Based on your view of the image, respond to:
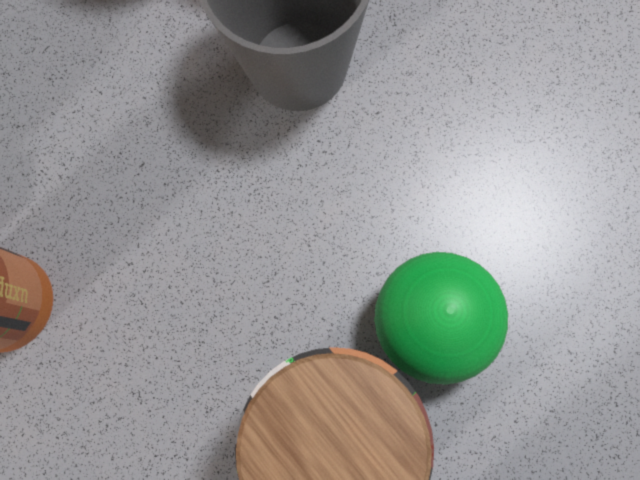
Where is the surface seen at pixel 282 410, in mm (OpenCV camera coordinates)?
(-15, 68, 270)

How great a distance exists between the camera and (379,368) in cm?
27.3

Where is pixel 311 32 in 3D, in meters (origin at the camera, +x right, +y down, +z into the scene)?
(-0.005, -0.126, 0.413)

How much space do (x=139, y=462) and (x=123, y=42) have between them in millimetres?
249

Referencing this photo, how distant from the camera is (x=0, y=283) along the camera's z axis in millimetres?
329

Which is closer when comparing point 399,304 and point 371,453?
point 371,453

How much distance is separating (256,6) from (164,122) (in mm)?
87

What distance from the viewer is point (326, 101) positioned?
0.405 metres

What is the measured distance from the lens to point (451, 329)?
311 millimetres

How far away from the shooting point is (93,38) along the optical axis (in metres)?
0.422

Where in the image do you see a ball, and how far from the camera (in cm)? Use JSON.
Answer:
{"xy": [441, 318], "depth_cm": 31.2}

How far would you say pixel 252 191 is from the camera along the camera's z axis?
0.397 m

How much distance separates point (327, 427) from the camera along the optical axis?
268 millimetres

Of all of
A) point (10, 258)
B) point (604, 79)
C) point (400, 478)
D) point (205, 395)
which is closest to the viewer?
point (400, 478)

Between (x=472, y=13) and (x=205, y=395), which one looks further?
(x=472, y=13)

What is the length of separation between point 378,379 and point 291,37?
23.1 centimetres

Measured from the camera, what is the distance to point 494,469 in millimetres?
360

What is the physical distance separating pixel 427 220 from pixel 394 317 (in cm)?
8.6
